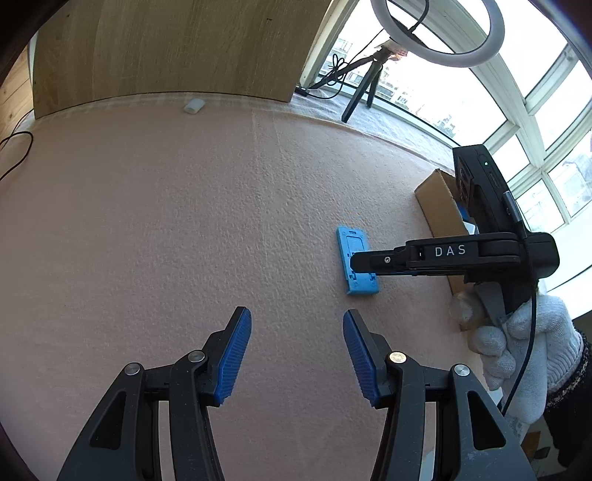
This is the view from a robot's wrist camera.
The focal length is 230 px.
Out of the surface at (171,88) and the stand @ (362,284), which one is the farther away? The surface at (171,88), by depth.
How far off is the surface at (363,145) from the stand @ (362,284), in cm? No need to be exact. That's roughly 27cm.
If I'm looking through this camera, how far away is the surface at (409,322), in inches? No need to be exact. Estimated at 9in.
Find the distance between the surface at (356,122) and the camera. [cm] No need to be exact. Roughly 42cm.
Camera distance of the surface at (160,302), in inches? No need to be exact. Looks like 6in.
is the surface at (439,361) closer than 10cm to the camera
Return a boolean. False
